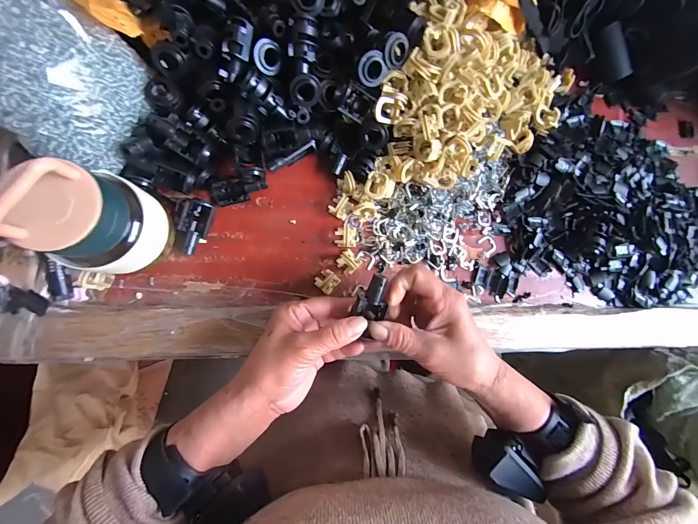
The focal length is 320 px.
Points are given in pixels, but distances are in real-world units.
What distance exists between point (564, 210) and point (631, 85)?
7.35 inches

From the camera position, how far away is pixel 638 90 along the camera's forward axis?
0.385 m

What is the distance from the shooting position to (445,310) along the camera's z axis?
0.785 feet

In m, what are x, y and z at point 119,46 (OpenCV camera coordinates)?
(-0.184, -0.172, 0.253)

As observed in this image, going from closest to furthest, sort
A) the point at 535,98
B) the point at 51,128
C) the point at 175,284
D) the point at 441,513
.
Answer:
the point at 441,513
the point at 51,128
the point at 175,284
the point at 535,98

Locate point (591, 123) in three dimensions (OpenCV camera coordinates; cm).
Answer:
(28.2, -16.1, 36.7)

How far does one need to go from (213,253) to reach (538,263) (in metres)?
0.360

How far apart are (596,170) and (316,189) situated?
308 mm

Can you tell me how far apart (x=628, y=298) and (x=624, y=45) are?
29.0 cm

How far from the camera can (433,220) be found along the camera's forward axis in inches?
13.69

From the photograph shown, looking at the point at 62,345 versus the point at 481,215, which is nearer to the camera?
the point at 62,345

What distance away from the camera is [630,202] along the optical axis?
353 mm

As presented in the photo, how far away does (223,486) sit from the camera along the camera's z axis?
0.236 metres

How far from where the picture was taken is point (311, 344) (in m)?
0.230

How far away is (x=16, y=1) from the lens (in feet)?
0.707

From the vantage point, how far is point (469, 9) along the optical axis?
0.979 ft

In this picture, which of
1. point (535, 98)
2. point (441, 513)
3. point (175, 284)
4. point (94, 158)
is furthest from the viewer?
point (535, 98)

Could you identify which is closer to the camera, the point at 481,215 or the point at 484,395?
the point at 484,395

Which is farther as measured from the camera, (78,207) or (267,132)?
(267,132)

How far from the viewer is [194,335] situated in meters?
0.295

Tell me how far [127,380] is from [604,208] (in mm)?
868

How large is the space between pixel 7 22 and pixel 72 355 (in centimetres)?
25.1

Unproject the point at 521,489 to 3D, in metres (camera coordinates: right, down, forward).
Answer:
(0.140, 0.184, 0.257)
